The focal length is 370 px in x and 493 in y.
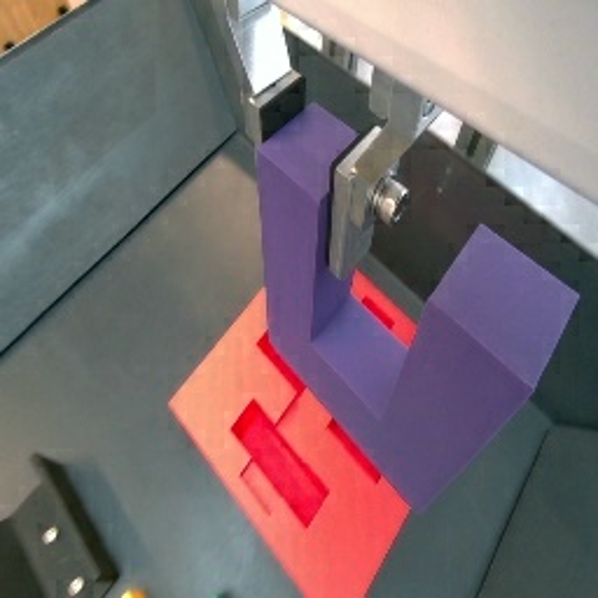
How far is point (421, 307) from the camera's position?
18.75 inches

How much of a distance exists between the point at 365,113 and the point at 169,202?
0.992 ft

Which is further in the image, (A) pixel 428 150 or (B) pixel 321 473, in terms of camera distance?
(A) pixel 428 150

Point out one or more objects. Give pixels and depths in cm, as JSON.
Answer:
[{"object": "board", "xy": [281, 421], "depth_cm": 38.0}]

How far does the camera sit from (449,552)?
37.3 centimetres

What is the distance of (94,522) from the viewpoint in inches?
15.26

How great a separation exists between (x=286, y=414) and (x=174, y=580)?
169 millimetres

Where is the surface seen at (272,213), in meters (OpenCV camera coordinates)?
(-0.008, -0.025, 0.145)

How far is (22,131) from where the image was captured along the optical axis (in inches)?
17.97

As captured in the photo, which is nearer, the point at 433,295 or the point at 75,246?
the point at 433,295

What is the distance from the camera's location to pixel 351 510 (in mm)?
339

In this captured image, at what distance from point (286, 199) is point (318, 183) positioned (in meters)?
0.015

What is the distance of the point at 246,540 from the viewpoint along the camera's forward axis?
1.245 feet

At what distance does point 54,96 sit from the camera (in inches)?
18.58

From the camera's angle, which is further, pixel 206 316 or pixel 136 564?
pixel 206 316

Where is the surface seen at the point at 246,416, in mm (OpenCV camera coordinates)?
(-50, 96, 394)

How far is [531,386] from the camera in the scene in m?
0.093

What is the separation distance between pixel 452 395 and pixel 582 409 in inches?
14.76
